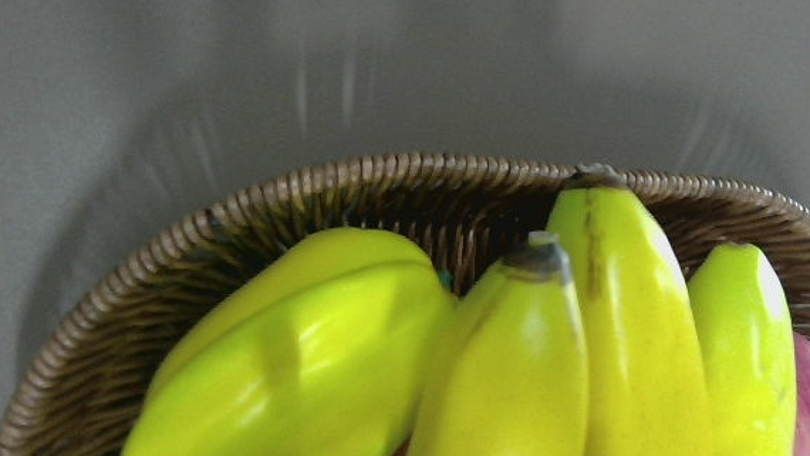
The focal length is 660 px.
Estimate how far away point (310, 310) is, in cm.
16.5
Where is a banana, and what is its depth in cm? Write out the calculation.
Pixel: (503, 401)
Endpoints: (434, 357), (586, 357)
Apparent size = 586 − 434 = 152 px
Real size ≈ 3.3 cm
Depth = focal length × real size / apparent size = 660 × 3.3 / 152 = 14.3 cm
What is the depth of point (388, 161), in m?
0.173
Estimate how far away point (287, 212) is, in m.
0.178
